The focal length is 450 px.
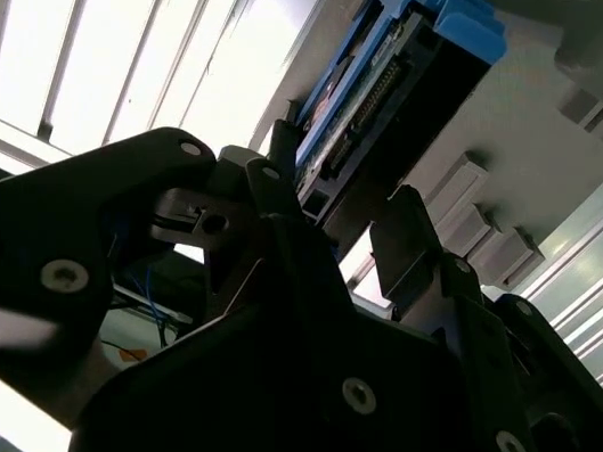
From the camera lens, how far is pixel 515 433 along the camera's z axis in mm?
72

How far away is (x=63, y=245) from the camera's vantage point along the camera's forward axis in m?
0.07

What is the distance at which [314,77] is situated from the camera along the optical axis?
257 mm

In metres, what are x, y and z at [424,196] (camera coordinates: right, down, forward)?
(0.080, -0.019, 0.293)

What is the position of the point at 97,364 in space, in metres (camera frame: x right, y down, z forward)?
(-0.030, 0.021, 0.068)

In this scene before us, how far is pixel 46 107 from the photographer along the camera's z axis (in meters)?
0.29

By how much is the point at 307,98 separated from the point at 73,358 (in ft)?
0.73

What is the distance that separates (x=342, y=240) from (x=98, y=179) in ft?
0.25

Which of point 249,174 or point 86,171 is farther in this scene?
point 249,174

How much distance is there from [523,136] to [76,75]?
275 millimetres

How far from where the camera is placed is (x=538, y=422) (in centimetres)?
9.6

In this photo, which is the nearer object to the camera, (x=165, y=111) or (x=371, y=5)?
(x=371, y=5)

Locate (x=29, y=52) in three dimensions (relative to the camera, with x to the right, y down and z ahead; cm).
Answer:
(-16.4, -10.4, 26.8)

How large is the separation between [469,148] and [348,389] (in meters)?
0.24

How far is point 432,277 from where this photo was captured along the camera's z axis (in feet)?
0.38

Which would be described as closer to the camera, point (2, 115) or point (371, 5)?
point (371, 5)

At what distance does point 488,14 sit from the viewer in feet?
0.33

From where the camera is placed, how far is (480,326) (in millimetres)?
94

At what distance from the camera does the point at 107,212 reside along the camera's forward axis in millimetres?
83

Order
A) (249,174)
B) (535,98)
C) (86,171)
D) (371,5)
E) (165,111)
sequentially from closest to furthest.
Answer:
1. (86,171)
2. (249,174)
3. (371,5)
4. (535,98)
5. (165,111)

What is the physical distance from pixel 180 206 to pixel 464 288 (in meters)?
0.07

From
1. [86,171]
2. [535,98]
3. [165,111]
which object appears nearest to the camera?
[86,171]
